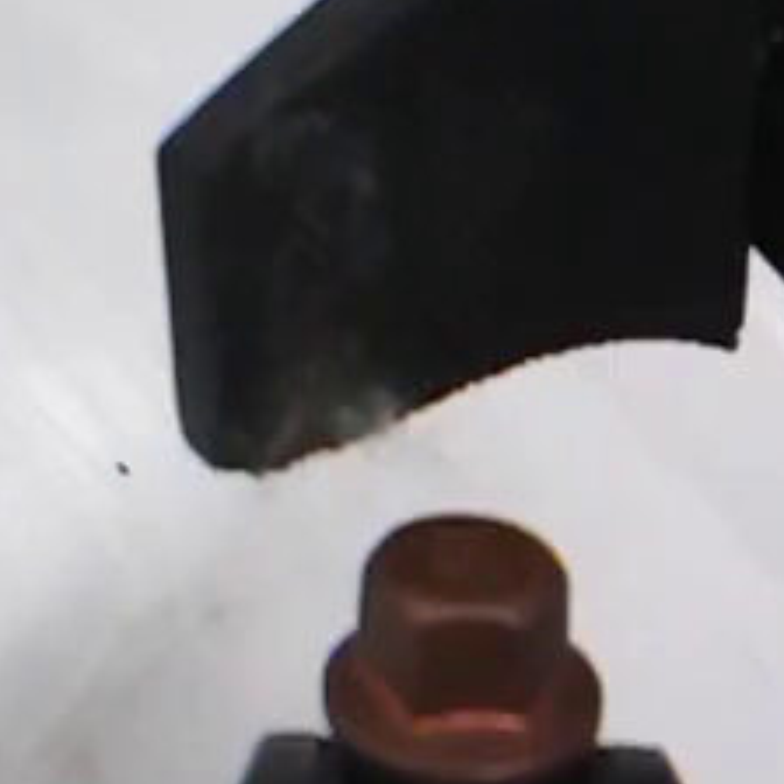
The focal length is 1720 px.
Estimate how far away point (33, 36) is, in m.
0.493
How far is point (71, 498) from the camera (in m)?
0.405
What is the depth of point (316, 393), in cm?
12.6
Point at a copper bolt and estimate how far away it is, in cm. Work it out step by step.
Position in the image: (460, 680)
Edges: (463, 519), (463, 782)
Apparent span = 782 - 519 = 263 px
True span: about 1.7 cm
Depth = focal length * true span / apparent span = 1720 * 1.7 / 263 = 11.1 cm
